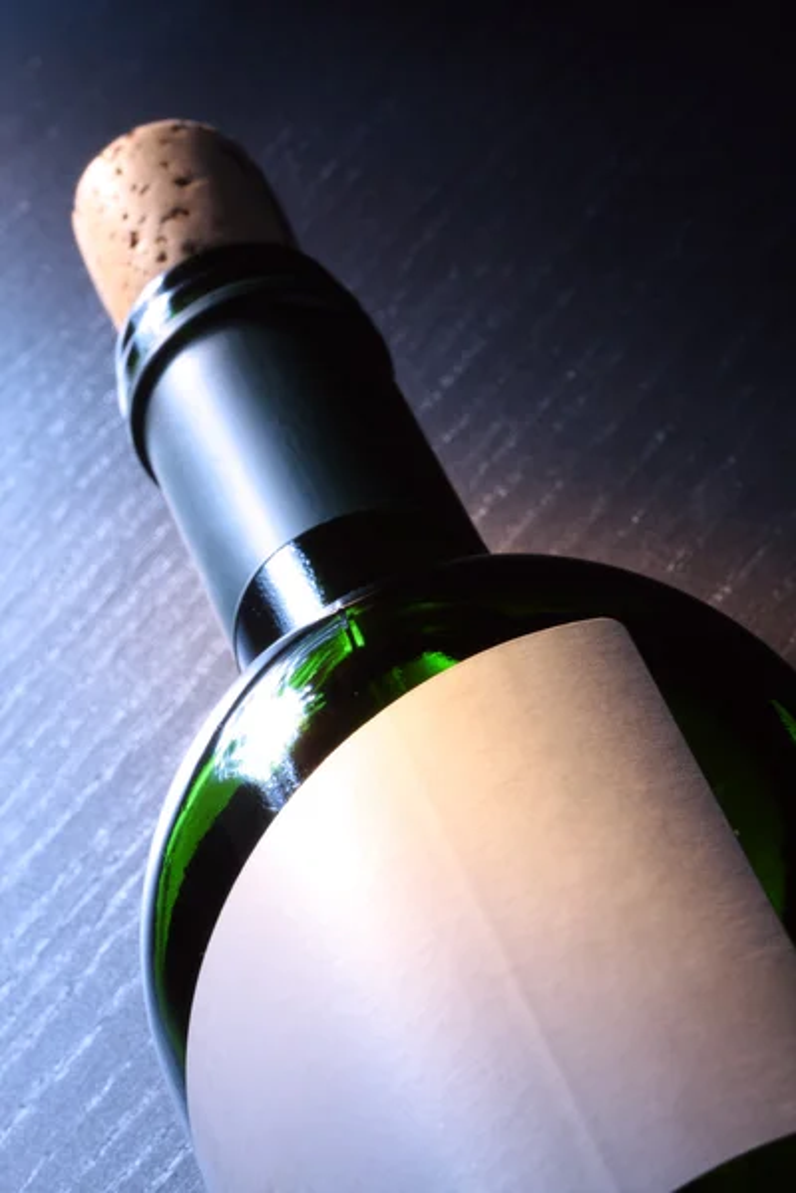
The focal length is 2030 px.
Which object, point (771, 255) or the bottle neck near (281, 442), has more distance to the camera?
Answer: point (771, 255)
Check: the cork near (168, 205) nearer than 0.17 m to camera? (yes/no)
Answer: no
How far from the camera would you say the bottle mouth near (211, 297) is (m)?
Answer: 0.229 m
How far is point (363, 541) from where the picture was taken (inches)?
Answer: 8.8 in
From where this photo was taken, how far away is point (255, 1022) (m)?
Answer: 0.196 m
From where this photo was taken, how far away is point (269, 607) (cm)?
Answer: 22.6 cm
